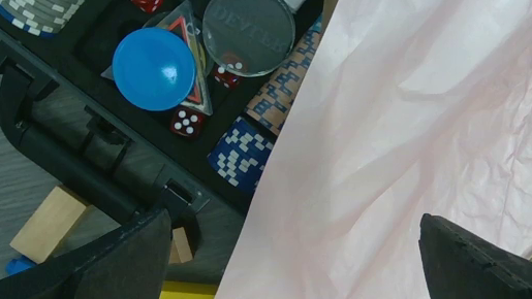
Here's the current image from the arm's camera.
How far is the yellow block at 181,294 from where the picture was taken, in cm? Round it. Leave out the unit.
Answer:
32
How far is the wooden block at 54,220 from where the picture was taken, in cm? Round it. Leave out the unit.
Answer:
30
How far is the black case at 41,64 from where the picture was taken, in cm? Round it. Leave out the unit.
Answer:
26
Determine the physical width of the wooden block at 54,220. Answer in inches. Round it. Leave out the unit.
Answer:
1
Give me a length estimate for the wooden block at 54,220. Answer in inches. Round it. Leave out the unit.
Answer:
2
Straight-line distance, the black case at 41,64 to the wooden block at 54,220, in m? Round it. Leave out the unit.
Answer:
0.10
